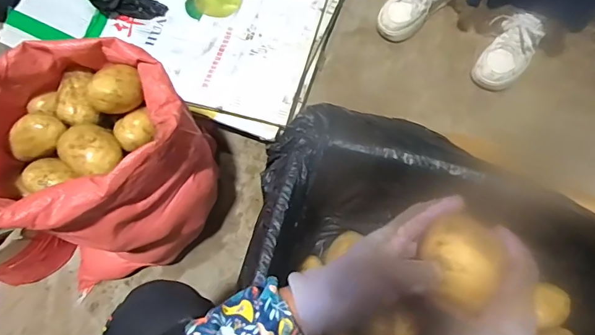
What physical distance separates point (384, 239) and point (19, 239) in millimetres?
692

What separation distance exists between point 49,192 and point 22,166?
124 mm

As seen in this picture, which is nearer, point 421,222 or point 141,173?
point 421,222

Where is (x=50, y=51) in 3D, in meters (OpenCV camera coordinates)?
(-0.348, -0.164, 0.611)

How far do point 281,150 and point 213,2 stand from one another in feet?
1.881

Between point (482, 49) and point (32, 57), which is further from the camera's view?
point (482, 49)

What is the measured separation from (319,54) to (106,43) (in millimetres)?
523

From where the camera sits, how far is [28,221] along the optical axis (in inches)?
22.28

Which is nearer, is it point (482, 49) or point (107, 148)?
point (107, 148)

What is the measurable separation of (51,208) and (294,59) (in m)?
0.586

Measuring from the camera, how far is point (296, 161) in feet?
1.851

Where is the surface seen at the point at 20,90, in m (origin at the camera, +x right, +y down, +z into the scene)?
(-0.403, -0.112, 0.631)

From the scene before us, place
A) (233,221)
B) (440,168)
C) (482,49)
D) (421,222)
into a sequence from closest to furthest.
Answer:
1. (421,222)
2. (440,168)
3. (233,221)
4. (482,49)

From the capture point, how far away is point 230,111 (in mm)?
931

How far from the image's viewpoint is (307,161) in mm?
564

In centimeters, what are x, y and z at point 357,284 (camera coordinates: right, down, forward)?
(4.9, 9.5, 36.0)

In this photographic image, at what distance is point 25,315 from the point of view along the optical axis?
2.859ft

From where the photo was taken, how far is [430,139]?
0.612 m

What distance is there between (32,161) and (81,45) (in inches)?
7.93

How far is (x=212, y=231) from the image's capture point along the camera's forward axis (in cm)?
93.0

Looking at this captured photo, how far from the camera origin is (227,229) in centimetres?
92.1

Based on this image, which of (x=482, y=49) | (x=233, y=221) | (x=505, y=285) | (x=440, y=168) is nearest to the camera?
(x=505, y=285)

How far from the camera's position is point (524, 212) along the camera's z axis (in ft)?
1.794
